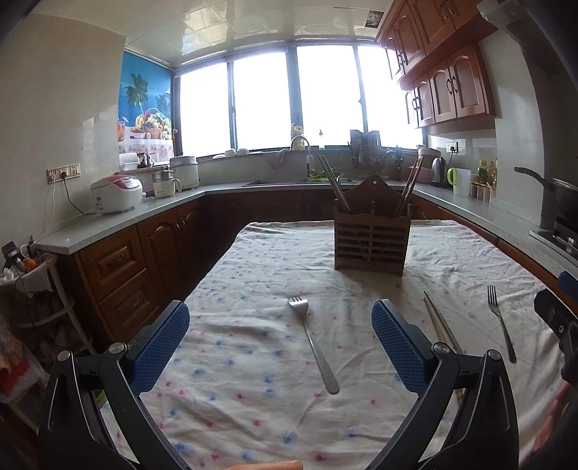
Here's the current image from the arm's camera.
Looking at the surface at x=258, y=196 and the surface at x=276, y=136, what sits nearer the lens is the surface at x=258, y=196.
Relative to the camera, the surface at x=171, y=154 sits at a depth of 2.10 metres.
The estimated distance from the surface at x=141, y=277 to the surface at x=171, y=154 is 1.67 metres.
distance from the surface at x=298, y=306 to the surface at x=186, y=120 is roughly 2.51 metres
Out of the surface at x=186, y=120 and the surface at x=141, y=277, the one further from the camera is the surface at x=186, y=120.
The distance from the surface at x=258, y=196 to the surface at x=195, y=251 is 0.57 metres.
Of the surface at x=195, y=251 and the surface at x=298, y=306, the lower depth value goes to the surface at x=298, y=306.
